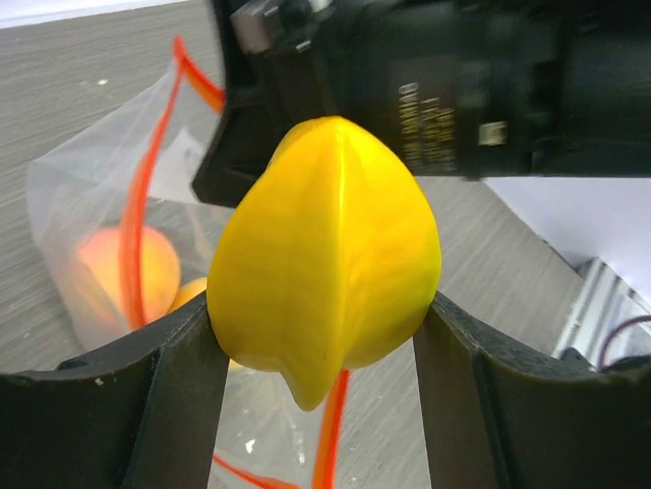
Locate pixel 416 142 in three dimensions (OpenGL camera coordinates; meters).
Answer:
(0.027, 0.031, -0.118)

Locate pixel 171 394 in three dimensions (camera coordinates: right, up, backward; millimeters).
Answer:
(-34, -32, -87)

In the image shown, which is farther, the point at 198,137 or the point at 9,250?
the point at 198,137

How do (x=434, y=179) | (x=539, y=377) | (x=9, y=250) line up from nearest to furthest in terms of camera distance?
(x=539, y=377) < (x=9, y=250) < (x=434, y=179)

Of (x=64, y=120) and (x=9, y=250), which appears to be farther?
(x=64, y=120)

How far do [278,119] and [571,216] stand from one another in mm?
668

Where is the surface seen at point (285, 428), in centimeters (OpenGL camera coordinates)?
(-3.6, -15.9, -34.8)

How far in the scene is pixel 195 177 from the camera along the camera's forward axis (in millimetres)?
190

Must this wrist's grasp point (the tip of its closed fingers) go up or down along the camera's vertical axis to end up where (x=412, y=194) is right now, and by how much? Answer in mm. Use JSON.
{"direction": "up", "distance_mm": 30}

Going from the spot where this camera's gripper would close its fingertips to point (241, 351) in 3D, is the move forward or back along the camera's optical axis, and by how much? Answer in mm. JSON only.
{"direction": "back", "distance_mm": 35}

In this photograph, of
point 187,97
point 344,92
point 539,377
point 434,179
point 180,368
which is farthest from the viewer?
point 434,179

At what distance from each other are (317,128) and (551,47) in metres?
0.061

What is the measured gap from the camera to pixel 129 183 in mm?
402

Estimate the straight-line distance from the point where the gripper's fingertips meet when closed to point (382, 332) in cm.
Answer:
4.1

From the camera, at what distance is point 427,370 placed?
0.117 m

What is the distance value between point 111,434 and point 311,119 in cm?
8.8

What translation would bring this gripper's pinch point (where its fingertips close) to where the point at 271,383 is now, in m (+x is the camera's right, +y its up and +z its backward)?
(-0.048, -0.107, -0.212)

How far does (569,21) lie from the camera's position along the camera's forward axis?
0.311ft

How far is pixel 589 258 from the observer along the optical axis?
0.659 metres

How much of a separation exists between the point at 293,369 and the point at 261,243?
0.035 metres

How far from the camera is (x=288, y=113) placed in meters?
0.118

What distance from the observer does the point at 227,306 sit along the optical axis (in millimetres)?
109

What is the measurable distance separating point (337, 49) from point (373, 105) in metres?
0.018

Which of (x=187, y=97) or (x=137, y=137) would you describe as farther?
(x=187, y=97)

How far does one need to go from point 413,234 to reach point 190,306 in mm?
67

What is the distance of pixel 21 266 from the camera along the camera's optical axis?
0.331 metres

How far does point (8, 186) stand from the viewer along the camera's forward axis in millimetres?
358
